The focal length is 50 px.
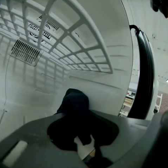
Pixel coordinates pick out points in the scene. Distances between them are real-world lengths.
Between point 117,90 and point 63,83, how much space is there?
7.34 inches

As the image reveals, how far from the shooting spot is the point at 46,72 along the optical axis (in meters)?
0.16

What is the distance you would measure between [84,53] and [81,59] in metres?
0.11

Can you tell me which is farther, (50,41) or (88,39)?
(88,39)

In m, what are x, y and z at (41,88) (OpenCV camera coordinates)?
(-0.147, 0.015, 0.154)

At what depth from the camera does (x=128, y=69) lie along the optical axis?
0.09 metres

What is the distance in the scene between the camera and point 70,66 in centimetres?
18.1

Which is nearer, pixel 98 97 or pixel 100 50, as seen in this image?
pixel 98 97

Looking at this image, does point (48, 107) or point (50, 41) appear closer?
point (50, 41)

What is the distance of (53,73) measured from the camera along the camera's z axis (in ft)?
0.57

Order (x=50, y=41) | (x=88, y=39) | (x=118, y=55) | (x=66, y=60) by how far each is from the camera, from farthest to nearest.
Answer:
(x=88, y=39)
(x=66, y=60)
(x=118, y=55)
(x=50, y=41)

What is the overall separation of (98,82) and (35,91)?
0.20 m

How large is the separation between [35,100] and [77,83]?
0.16 metres

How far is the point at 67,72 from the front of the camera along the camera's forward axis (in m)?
0.21

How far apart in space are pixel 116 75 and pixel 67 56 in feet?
0.38

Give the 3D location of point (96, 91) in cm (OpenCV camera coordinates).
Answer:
(2.9, 1.8, 12.2)

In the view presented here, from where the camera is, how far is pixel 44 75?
0.15 metres

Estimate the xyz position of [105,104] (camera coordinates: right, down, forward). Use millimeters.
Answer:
(44, 41, 102)

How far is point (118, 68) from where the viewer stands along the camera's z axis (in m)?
0.11

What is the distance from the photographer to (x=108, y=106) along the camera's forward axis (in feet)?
0.32

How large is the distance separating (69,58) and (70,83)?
0.09 meters

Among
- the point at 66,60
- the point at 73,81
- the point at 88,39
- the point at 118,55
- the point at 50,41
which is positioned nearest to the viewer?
the point at 50,41

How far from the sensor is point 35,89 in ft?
0.46
